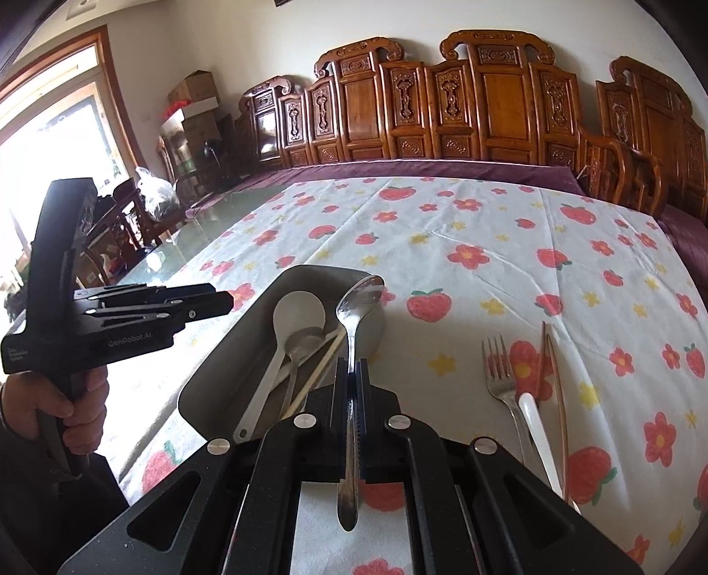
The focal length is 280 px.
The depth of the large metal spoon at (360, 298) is 0.15 m.
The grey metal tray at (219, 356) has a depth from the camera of 0.23 m.
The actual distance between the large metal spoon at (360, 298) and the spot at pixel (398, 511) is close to 0.15 m.
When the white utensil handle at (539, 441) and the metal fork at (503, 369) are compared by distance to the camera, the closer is the white utensil handle.
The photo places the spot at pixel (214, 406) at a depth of 0.23 m.
